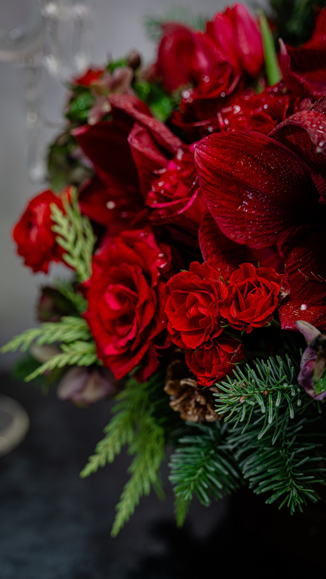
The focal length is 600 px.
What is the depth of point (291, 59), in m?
0.32
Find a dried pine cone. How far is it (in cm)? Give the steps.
Position in the image: (188, 392)
Endpoints: (171, 362), (206, 421)
Apparent size = sqrt((206 - 171)^2 + (421 - 362)^2) = 69 px
True size: about 3.6 cm
Depth = focal length * true size / apparent size = 600 * 3.6 / 69 = 31.3 cm
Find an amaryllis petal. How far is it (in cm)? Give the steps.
Position in the image: (253, 187)
Endpoints: (199, 142), (302, 223)
Apparent size = sqrt((302 - 199)^2 + (223 - 142)^2) = 131 px
True size: about 6.2 cm
Depth = focal length * true size / apparent size = 600 * 6.2 / 131 = 28.4 cm
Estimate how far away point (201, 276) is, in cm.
28.9
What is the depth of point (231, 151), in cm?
27.8
